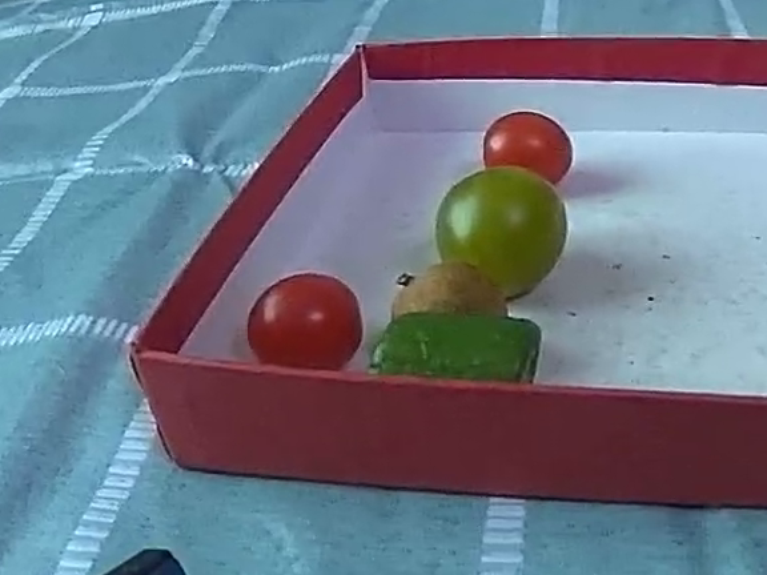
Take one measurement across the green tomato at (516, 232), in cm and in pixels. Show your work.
Physical size ≈ 3.4 cm
Edge pixels: (448, 192), (560, 258)
Size in pixels = √((560 − 448)² + (258 − 192)²) = 130 px
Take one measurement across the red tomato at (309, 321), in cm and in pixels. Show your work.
Physical size ≈ 2.8 cm
Edge pixels: (248, 321), (361, 321)
Size in pixels = 361 − 248 = 113 px
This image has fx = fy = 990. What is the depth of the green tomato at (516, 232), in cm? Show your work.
Distance = focal length × physical size / size in pixels = 990 × 3.4 / 130 = 25.9 cm
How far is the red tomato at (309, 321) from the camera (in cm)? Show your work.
Distance = focal length × physical size / size in pixels = 990 × 2.8 / 113 = 24.5 cm
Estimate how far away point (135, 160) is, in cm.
36.3
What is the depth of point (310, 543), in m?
0.200
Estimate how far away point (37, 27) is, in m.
0.539
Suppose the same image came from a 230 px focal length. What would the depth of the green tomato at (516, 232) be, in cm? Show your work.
Distance = focal length × physical size / size in pixels = 230 × 3.4 / 130 = 6.0 cm
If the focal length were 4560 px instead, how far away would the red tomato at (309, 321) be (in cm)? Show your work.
Distance = focal length × physical size / size in pixels = 4560 × 2.8 / 113 = 113.0 cm
